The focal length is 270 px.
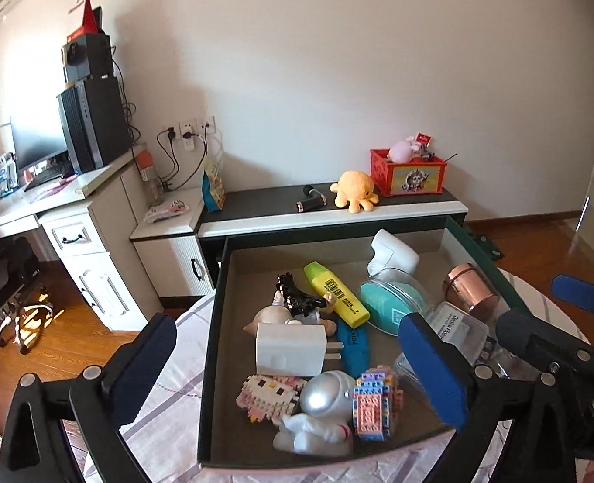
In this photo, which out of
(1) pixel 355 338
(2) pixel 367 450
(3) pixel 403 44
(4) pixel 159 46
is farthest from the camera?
(3) pixel 403 44

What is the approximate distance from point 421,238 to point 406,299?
0.127 metres

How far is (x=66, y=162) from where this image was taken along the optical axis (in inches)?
36.59

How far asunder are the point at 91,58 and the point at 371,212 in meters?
1.320

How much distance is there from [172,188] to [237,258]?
1098 millimetres

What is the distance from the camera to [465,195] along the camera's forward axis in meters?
1.443

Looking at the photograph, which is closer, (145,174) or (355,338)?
(355,338)

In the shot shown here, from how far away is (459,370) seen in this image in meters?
0.069

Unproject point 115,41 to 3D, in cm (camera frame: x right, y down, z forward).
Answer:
(-83.6, -93.5, 76.9)

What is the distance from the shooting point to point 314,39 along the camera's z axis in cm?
93.0

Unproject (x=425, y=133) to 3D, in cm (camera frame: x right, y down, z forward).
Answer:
(67.9, -55.7, 121.2)

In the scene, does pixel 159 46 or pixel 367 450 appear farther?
pixel 159 46

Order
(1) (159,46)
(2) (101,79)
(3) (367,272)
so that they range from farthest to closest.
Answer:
(1) (159,46), (2) (101,79), (3) (367,272)

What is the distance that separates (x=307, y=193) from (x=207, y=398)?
3.591 ft

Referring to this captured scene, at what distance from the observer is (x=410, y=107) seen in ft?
3.714

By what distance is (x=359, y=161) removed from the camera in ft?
4.181

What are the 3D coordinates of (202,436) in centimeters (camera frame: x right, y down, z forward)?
(-5.5, 11.7, 12.2)

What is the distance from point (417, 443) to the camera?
0.114 m

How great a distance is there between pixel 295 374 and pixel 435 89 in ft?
4.729

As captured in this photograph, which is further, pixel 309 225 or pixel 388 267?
pixel 309 225

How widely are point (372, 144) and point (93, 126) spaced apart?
124.0 centimetres

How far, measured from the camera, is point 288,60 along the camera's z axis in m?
0.978

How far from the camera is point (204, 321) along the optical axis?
0.264 meters
